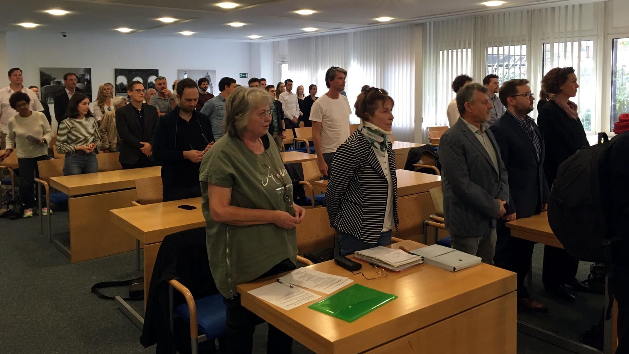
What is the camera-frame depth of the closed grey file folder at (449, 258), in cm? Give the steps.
Opposite edges: (409, 252), (481, 262)
Real size across the line of sight ≈ 34.8 cm
Size in pixels = sqrt((481 - 409)^2 + (262 - 252)^2) = 73 px
Focal length ≈ 530 px
Distance = focal length * real size / size in pixels = 530 * 34.8 / 73 = 252.7 cm
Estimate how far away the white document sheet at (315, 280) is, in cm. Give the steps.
Opposite edges: (279, 278), (353, 281)
Real size across the line of sight ≈ 32.1 cm
Size in pixels = sqrt((353 - 279)^2 + (281 - 278)^2) = 74 px
Distance = focal length * real size / size in pixels = 530 * 32.1 / 74 = 229.9 cm
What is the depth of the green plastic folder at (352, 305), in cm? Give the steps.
Opposite edges: (308, 307), (396, 296)
Real size across the line of sight ≈ 34.2 cm
Size in pixels = sqrt((396 - 308)^2 + (307 - 296)^2) = 89 px
Distance = focal length * real size / size in pixels = 530 * 34.2 / 89 = 203.7 cm
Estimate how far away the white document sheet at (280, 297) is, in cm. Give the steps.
Opposite edges: (248, 292), (321, 296)
Real size across the line of sight ≈ 29.5 cm
Size in pixels = sqrt((321 - 248)^2 + (296 - 292)^2) = 73 px
Distance = focal length * real size / size in pixels = 530 * 29.5 / 73 = 214.2 cm
